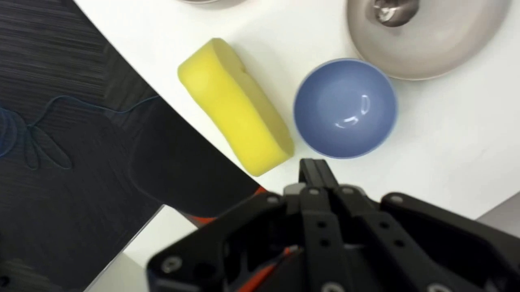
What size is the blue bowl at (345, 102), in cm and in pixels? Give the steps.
Physical span: about 15.1 cm
Opposite edges: (293, 112), (396, 104)
Span in pixels = sqrt((396 - 293)^2 + (112 - 104)^2) = 103 px
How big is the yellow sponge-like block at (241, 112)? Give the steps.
Physical span: about 20.7 cm
Opposite edges: (196, 51), (279, 164)
Span in pixels = sqrt((279 - 196)^2 + (164 - 51)^2) = 140 px
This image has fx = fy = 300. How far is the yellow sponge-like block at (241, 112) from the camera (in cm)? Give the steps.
Depth = focal length * physical span / span in pixels = 300 * 20.7 / 140 = 44.4 cm
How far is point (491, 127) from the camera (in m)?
0.51
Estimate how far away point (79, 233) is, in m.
1.72
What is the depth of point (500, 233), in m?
0.10
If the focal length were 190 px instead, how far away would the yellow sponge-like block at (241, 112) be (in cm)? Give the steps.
Depth = focal length * physical span / span in pixels = 190 * 20.7 / 140 = 28.1 cm
